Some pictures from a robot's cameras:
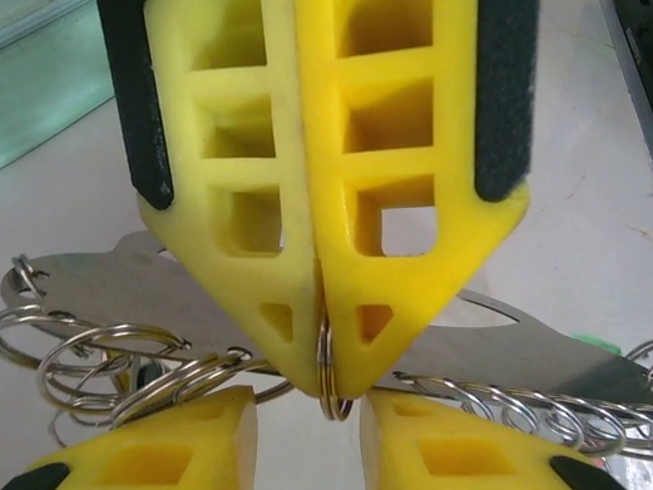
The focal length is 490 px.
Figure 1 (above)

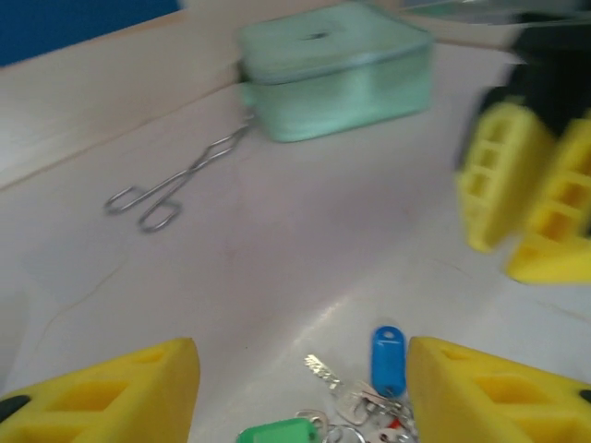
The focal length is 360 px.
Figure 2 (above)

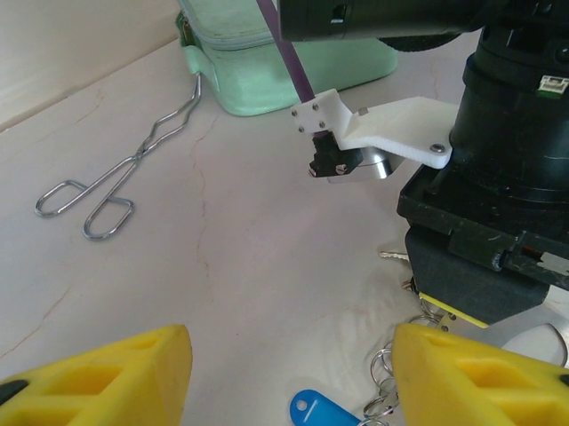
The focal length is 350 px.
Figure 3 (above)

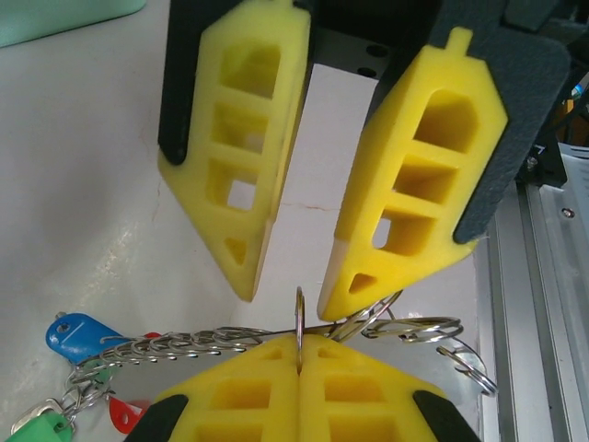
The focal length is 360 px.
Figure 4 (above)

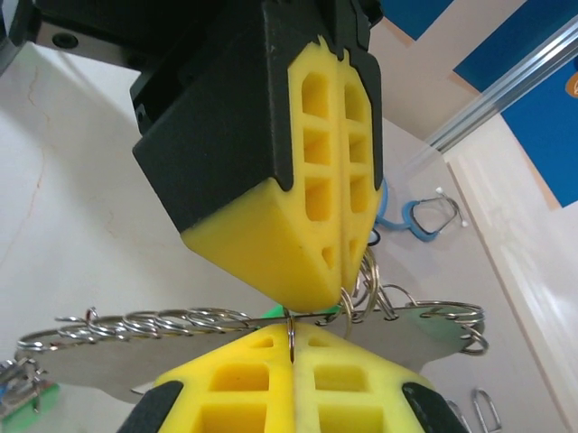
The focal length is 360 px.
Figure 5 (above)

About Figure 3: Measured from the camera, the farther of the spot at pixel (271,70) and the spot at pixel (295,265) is the spot at pixel (271,70).
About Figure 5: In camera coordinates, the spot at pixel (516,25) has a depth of 623 mm.
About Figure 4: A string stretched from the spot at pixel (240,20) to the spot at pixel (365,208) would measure 42 mm.
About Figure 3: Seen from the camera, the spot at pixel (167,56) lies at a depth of 509 mm.
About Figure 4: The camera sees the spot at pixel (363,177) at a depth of 77 mm.
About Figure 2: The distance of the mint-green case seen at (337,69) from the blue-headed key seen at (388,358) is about 310 mm.
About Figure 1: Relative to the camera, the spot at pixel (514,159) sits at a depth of 54 mm.
